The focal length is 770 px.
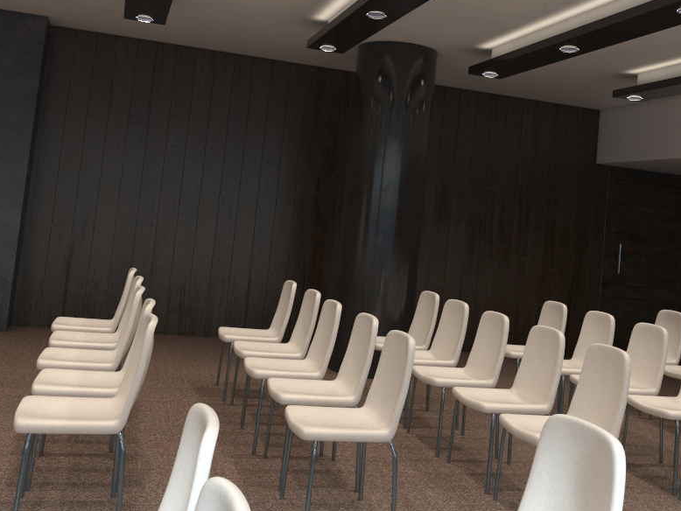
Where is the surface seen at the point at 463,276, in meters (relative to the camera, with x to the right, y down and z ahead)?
(1.48, 0.24, 9.37)

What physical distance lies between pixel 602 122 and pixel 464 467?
245 inches

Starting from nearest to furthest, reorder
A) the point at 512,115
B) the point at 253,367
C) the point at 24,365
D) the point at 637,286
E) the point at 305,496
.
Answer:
the point at 305,496 < the point at 253,367 < the point at 24,365 < the point at 512,115 < the point at 637,286

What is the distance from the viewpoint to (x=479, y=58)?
7474 millimetres

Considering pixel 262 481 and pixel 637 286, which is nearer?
pixel 262 481

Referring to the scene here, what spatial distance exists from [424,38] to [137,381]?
4.65 meters

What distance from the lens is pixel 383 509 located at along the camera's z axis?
404 centimetres

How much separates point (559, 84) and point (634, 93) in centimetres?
116

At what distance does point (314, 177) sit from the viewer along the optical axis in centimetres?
875

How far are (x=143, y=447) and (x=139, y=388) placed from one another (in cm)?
128

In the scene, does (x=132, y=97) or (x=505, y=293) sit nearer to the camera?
(x=132, y=97)

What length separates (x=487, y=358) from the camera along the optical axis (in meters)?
5.39

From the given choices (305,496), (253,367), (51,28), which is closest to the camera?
(305,496)

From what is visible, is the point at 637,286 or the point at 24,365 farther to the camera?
the point at 637,286

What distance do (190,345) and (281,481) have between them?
158 inches

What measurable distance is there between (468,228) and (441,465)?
4842mm

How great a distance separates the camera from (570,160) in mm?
9683

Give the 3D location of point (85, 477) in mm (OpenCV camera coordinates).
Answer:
(-1288, 1109, 4018)

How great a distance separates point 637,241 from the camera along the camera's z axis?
1010 cm

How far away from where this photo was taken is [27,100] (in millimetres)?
7441

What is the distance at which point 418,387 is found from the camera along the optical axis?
23.3 ft

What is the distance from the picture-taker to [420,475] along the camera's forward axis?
15.2 feet

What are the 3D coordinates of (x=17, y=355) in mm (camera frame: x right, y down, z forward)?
(-2734, 841, 6606)
